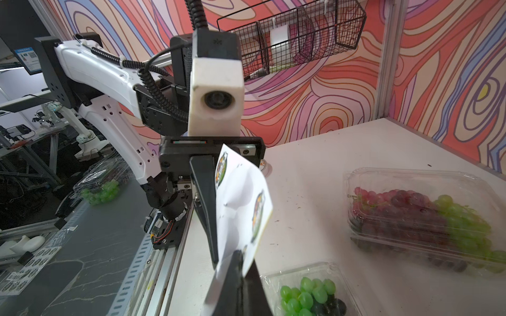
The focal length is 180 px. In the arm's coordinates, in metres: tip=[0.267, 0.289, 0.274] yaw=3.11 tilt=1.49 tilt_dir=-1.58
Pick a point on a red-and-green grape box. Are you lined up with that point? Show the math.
Red-and-green grape box: at (421, 216)
Going straight down, the gripper lands: below the picture
Offset right in the picture ≈ 0.260 m
Offset up in the picture ≈ 0.151 m
Picture right, in the arm's axes = (cos(yaw), sin(yaw)) = (cos(3.11), sin(3.11)) = (-1.000, 0.032)
Picture up, in the arm's axes = (-sin(yaw), cos(yaw)) = (-0.032, -1.000)
Move = offset right * picture right + offset up * picture up = 0.260 * (-1.000, 0.032) + 0.151 * (-0.032, -1.000) = (-0.265, -0.143) m
Goal = tip + move = (0.267, 0.289) + (-0.265, -0.143) = (0.002, 0.146) m
Length of the move = sqrt((-0.265)^2 + (-0.143)^2) = 0.301 m
Lined up (within 0.02 m)? 0.301 >= 0.02, so no
